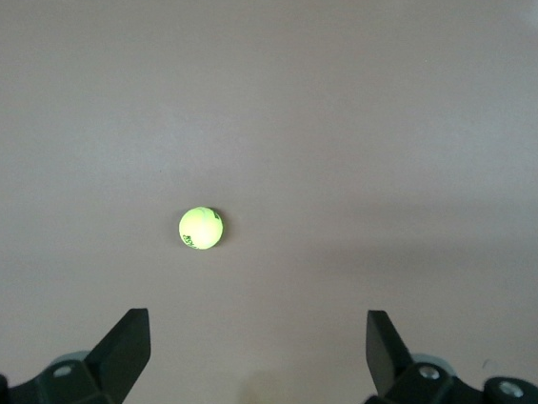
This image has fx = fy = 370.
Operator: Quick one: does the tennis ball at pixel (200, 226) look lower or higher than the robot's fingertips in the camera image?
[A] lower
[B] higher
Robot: B
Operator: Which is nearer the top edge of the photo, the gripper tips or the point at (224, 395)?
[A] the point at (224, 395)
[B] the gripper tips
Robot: B
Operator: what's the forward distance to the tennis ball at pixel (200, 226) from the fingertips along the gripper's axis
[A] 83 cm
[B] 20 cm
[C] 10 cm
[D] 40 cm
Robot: D
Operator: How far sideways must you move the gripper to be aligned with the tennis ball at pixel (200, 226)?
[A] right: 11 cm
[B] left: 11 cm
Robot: B
